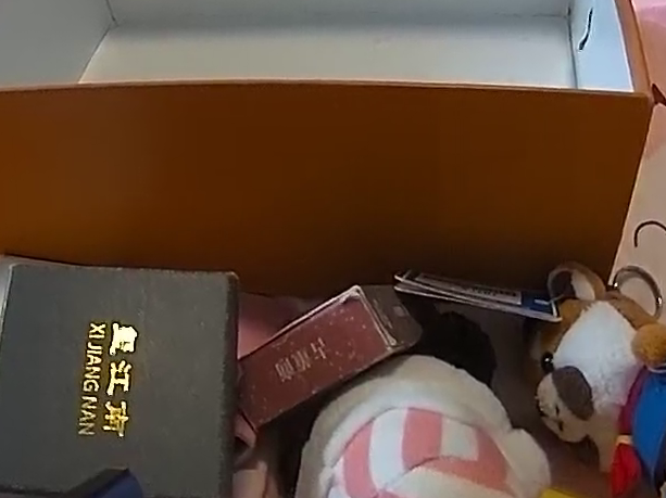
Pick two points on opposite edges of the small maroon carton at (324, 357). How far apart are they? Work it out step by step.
True size ≈ 2.6 cm
Edge pixels: (302, 316), (339, 386)
Apparent size = sqrt((339 - 302)^2 + (386 - 316)^2) = 79 px
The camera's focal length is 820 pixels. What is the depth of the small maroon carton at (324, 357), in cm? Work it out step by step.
Depth = focal length * true size / apparent size = 820 * 2.6 / 79 = 27.0 cm
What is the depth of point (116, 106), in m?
0.274
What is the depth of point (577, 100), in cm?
25.9
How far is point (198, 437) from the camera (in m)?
0.224
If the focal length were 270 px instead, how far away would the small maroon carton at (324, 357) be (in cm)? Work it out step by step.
Depth = focal length * true size / apparent size = 270 * 2.6 / 79 = 8.9 cm
